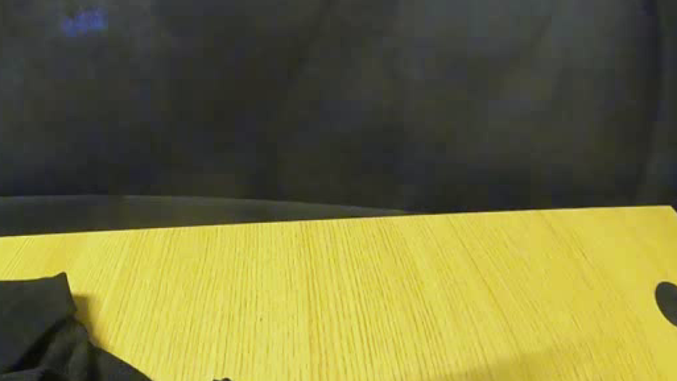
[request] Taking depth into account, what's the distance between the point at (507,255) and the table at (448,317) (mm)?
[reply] 89 millimetres.
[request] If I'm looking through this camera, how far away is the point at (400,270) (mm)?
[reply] 272 millimetres.
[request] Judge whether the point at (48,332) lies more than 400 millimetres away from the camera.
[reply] No.
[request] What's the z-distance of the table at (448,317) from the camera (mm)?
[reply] 235 millimetres.
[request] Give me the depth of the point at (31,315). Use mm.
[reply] 196 millimetres.
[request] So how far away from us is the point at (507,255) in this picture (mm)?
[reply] 294 millimetres.
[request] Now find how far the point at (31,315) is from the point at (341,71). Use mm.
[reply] 332 millimetres.
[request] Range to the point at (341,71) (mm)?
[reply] 385 millimetres.
